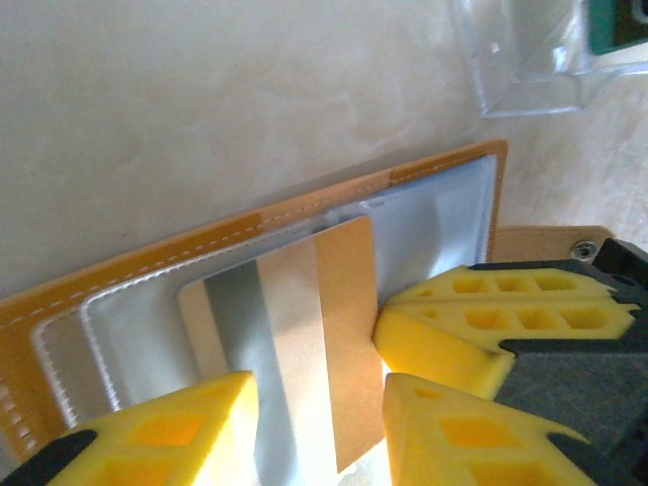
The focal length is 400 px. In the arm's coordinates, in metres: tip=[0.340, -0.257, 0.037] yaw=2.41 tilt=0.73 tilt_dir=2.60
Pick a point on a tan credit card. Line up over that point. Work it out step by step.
Tan credit card: at (304, 334)
Going straight down, the gripper lands at: (285, 364)
Gap right in the picture ≈ 0.007 m
Gap up in the picture ≈ 0.006 m
Picture right, in the arm's axes = (cos(yaw), sin(yaw)) = (cos(2.41), sin(2.41)) = (-0.744, 0.668)
Picture up, in the arm's axes = (-sin(yaw), cos(yaw)) = (-0.668, -0.744)
Move = gap right × picture right + gap up × picture up = 0.007 × (-0.744, 0.668) + 0.006 × (-0.668, -0.744) = (-0.009, 0.000) m
New position = tip + move = (0.340, -0.257) + (-0.009, 0.000) = (0.331, -0.257) m
Distance to move = √((-0.009)² + 0.000²) = 0.009 m
Already lined up (within 0.02 m)? 0.009 < 0.02, so yes
